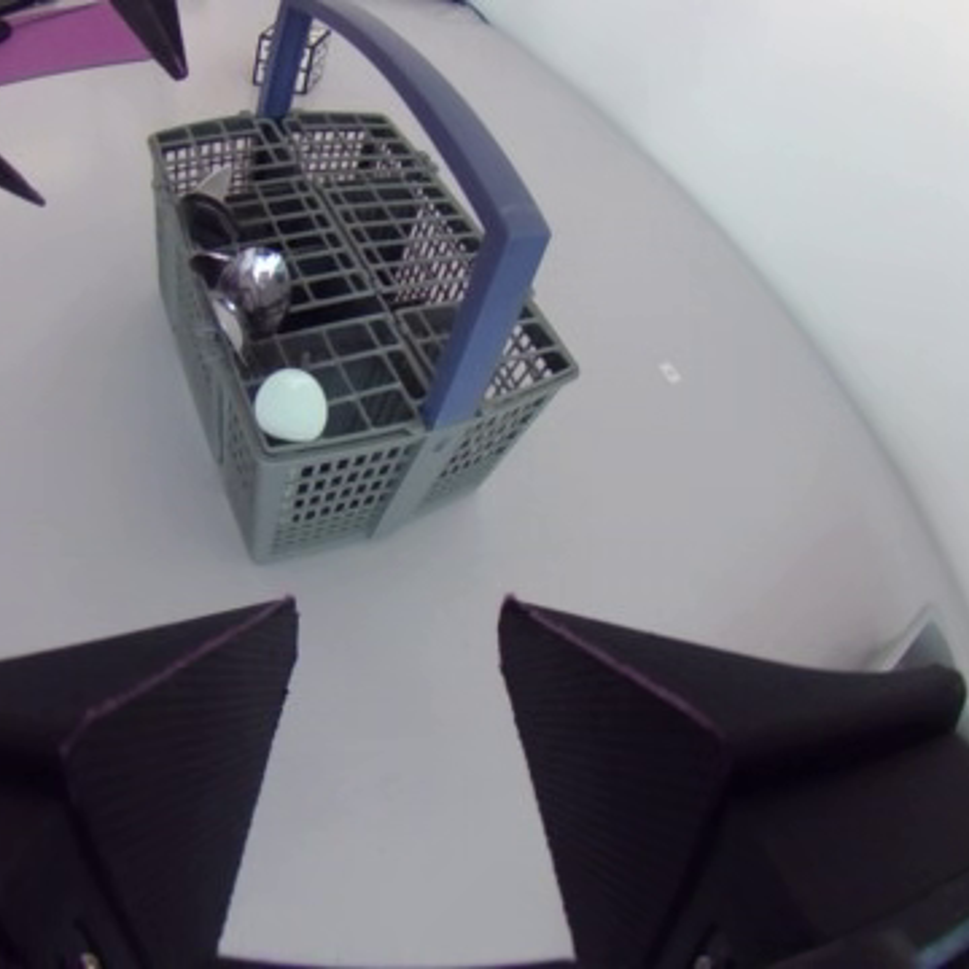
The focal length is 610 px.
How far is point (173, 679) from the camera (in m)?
0.07
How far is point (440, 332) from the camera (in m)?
0.26
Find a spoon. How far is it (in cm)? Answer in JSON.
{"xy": [243, 275], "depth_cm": 21.1}
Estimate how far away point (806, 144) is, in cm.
50.2
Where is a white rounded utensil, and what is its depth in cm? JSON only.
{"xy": [289, 405], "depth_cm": 19.3}
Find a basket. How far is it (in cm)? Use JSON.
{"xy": [351, 321], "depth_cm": 24.5}
